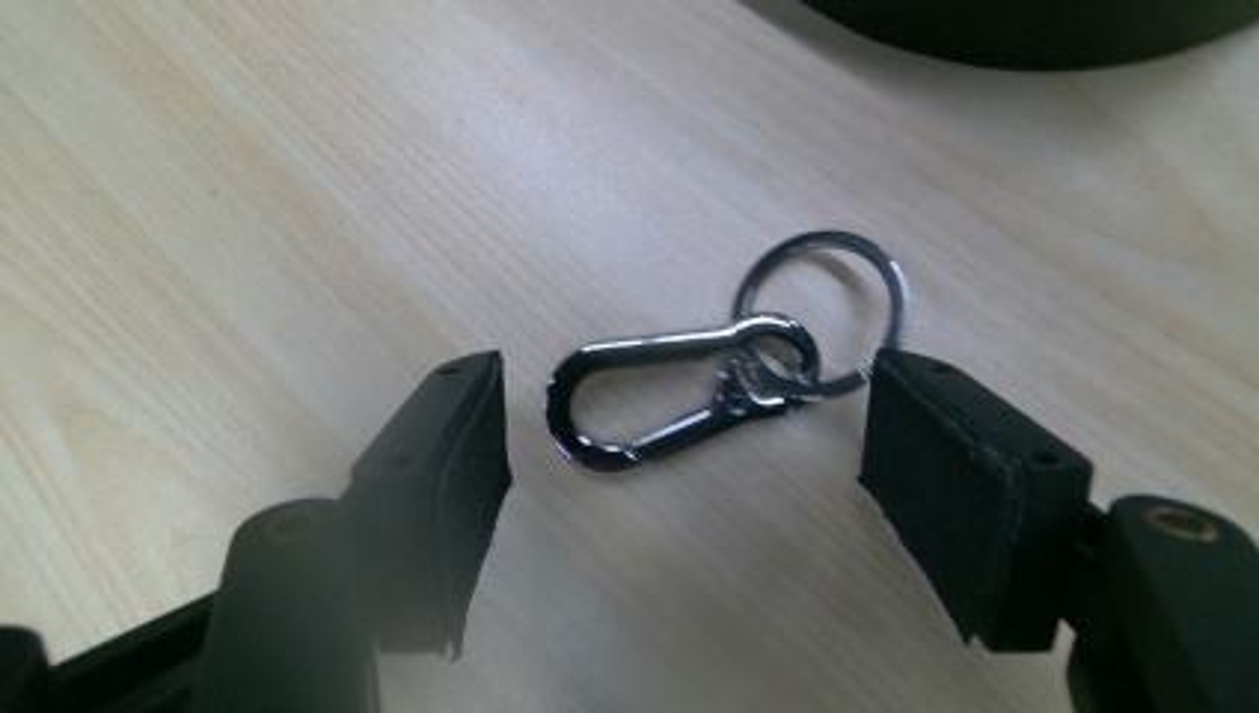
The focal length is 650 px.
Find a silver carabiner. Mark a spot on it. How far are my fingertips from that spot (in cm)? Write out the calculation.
Where the fingertips would meet: at (679, 393), depth ~ 11.2 cm
Silver carabiner: at (740, 402), depth ~ 11.7 cm
Ahead = object depth - fingertip depth = 11.7 - 11.2 = 0.5 cm
Right of the fingertips ~ 1.1 cm
Down from the fingertips ~ 0.2 cm
Total distance = sqrt(ahead**2 + right**2 + down**2) = sqrt(0.5**2 + 1.1**2 + 0.2**2) = 1.2 cm
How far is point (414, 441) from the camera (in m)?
0.072
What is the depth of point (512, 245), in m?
0.127
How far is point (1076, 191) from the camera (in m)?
0.116
